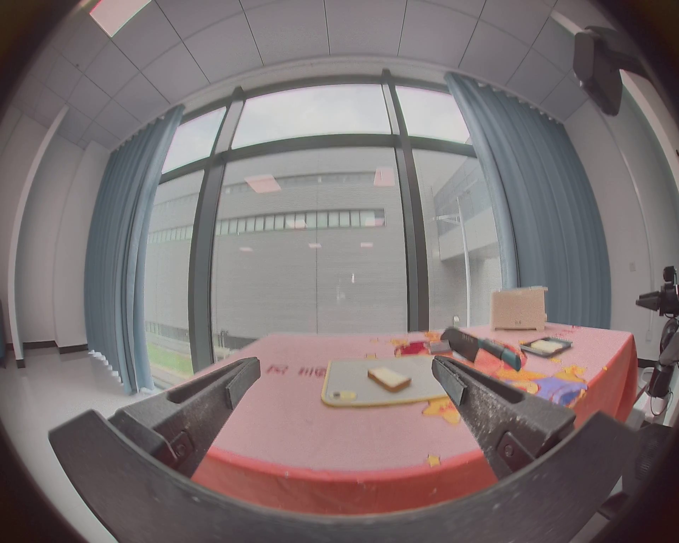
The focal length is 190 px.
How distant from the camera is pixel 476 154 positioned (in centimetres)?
103.7

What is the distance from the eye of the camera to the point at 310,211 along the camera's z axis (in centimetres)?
112.2

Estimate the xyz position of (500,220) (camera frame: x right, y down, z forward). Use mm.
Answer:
(1011, -333, 923)

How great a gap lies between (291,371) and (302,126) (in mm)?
1558

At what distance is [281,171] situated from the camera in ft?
3.780

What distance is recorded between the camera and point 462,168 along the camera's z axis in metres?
1.083

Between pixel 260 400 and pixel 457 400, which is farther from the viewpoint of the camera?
pixel 260 400

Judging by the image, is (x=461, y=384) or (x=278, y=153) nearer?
(x=461, y=384)

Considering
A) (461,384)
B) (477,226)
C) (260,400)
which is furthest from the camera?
(477,226)

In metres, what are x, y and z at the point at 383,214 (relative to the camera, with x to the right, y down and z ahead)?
(0.273, -0.362, 1.099)

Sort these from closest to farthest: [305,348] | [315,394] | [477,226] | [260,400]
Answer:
1. [260,400]
2. [315,394]
3. [305,348]
4. [477,226]

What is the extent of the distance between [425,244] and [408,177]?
17.54 inches

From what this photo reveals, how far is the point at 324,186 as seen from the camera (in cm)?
112.8

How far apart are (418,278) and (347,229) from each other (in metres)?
0.503

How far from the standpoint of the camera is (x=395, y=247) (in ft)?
3.547

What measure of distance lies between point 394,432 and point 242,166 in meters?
1.619

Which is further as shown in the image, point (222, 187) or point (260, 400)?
point (222, 187)

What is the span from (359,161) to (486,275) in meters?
1.124

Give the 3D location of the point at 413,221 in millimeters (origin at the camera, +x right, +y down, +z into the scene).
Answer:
(437, -304, 1035)

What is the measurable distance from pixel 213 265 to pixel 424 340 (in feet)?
4.328

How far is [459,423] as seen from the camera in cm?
18.7

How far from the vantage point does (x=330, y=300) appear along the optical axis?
107.7 cm

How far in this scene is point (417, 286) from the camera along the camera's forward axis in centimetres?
100.7
